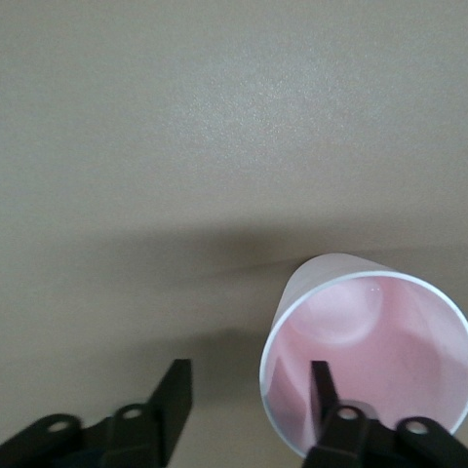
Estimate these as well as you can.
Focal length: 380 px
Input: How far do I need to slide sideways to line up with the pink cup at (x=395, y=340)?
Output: 6.9 centimeters to the right.
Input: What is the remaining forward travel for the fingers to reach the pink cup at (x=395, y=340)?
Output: 1.9 centimeters.
